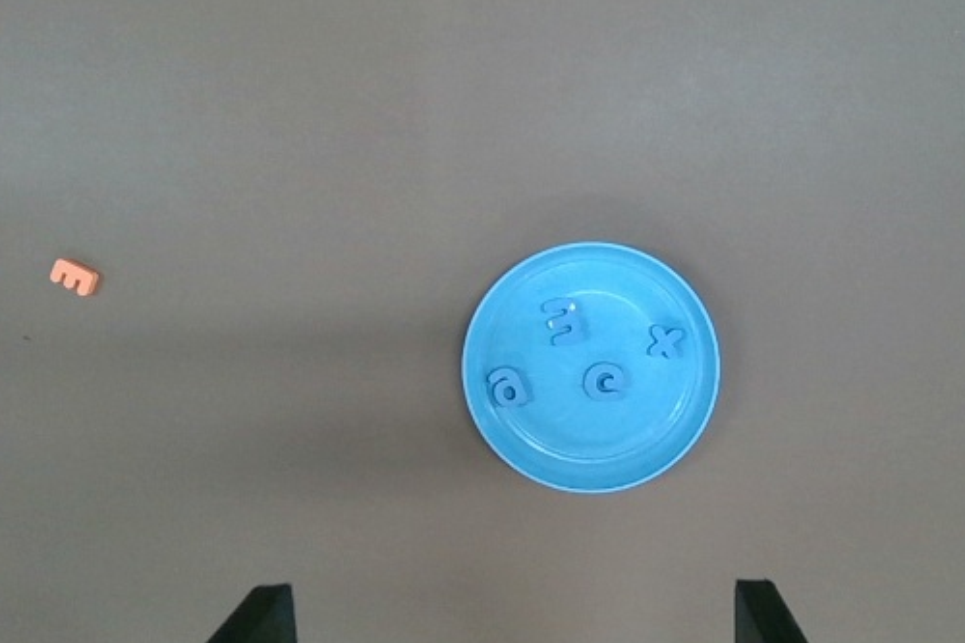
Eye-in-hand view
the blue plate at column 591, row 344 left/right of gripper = right
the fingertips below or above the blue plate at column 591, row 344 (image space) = below
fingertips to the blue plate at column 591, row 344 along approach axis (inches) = 16.9
